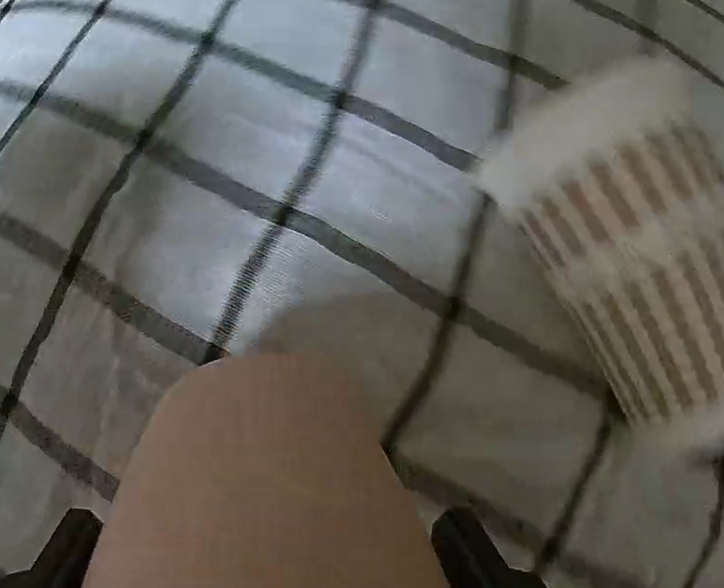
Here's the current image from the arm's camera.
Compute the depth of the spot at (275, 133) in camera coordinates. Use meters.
0.197 m
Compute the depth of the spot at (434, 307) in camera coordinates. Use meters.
0.178 m
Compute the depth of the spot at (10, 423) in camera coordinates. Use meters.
0.164 m
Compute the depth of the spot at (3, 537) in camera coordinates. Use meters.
0.153 m
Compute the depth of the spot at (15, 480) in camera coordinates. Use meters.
0.159 m
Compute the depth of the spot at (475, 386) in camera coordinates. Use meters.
0.171 m
